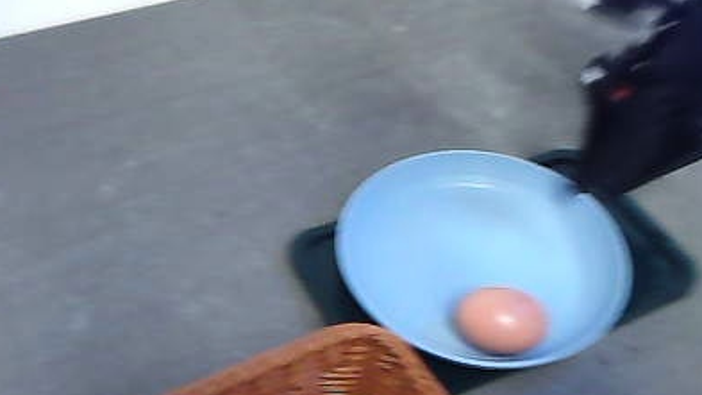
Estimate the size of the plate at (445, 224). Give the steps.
True span ≈ 21.1 cm
Edge pixels: (342, 211), (625, 306)
Apparent span = √((625 − 342)² + (306 − 211)²) = 299 px
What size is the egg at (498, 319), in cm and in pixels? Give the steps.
True span ≈ 6.1 cm
Edge pixels: (456, 311), (547, 329)
Apparent span = √((547 − 456)² + (329 − 311)²) = 93 px
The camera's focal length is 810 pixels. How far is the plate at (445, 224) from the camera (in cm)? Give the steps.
Depth = focal length × true span ÷ apparent span = 810 × 21.1 ÷ 299 = 57.2 cm
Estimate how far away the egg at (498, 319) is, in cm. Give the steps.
Depth = focal length × true span ÷ apparent span = 810 × 6.1 ÷ 93 = 53.1 cm
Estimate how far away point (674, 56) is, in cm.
49.3
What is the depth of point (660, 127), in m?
0.52
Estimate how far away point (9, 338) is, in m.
0.53
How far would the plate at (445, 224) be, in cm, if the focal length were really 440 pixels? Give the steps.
Depth = focal length × true span ÷ apparent span = 440 × 21.1 ÷ 299 = 31.1 cm
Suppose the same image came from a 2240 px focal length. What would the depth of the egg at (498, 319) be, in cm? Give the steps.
Depth = focal length × true span ÷ apparent span = 2240 × 6.1 ÷ 93 = 146.9 cm
